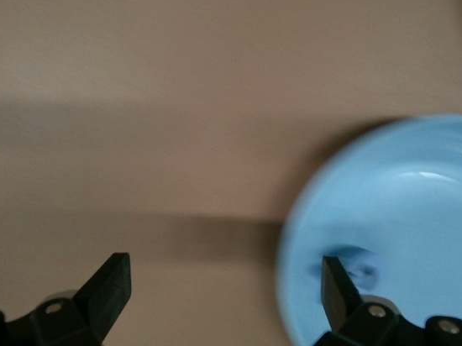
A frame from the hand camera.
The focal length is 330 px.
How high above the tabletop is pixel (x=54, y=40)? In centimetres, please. 0.0
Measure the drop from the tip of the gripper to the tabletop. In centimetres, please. 5.9
